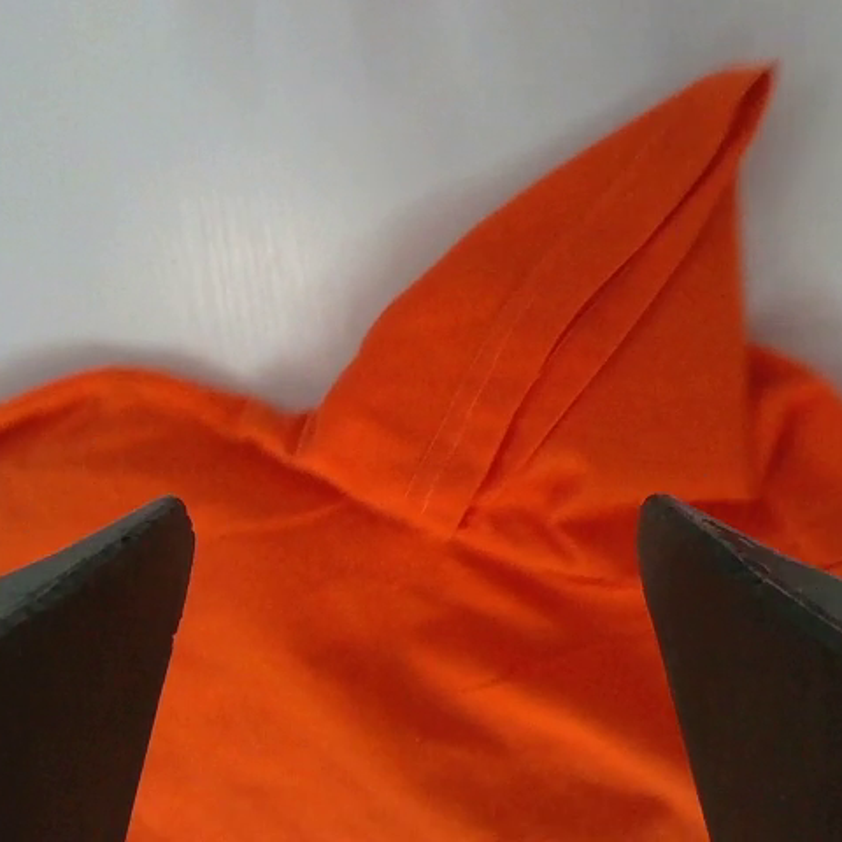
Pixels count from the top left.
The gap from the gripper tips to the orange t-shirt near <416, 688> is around 0.131 m.
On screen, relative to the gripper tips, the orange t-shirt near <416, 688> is lower.
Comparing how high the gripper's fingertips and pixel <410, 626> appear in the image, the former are higher.
